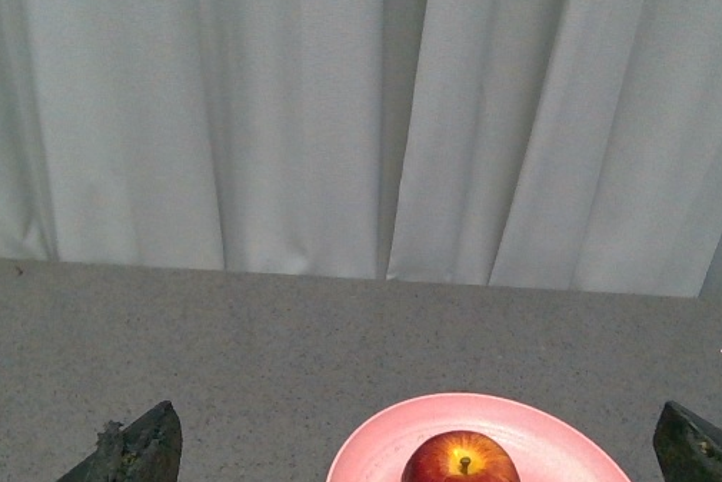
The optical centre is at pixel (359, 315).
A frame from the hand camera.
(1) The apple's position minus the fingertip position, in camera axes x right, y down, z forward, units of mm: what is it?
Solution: (53, 83, 251)
